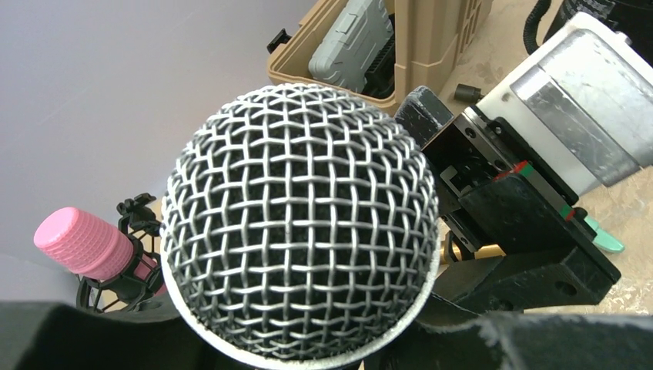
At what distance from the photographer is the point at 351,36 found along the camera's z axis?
0.56 metres

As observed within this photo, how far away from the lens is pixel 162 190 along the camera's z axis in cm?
73.2

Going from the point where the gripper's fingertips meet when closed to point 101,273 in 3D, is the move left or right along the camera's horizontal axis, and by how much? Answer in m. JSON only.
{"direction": "left", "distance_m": 0.183}

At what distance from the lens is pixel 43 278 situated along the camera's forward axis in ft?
2.06

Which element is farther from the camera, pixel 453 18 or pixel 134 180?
pixel 134 180

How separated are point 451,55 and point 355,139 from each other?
14.00 inches

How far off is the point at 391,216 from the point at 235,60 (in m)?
0.69

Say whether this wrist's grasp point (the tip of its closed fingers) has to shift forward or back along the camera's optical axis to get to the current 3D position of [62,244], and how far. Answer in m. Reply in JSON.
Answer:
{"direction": "forward", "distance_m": 0.097}

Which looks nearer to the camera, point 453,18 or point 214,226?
point 214,226

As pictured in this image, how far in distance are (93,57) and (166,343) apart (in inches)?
25.27

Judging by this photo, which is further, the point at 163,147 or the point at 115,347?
the point at 163,147

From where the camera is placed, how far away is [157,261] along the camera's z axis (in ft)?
0.99

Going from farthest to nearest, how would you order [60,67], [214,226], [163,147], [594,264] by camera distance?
[163,147], [60,67], [594,264], [214,226]

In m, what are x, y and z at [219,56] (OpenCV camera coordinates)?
(-0.219, -0.255, 0.640)

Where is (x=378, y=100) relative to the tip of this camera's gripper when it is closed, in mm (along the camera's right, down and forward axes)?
(68, -137, 278)

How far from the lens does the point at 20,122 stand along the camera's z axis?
0.51 m

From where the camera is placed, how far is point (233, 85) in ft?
2.28

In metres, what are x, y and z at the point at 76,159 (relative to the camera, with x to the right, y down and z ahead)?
(-0.457, -0.051, 0.587)

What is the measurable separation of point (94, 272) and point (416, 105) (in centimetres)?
28.2

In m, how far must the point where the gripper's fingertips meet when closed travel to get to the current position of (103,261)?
0.22

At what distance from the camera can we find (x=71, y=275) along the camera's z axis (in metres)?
0.70

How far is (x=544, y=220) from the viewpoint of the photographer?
14.3 cm

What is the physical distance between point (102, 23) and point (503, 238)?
0.61 metres

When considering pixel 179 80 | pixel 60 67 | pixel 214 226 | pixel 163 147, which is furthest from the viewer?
pixel 163 147

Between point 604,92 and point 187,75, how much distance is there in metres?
0.66

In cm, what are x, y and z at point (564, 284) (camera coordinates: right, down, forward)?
(10.0, 4.2, 14.1)

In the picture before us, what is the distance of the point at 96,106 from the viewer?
0.56 m
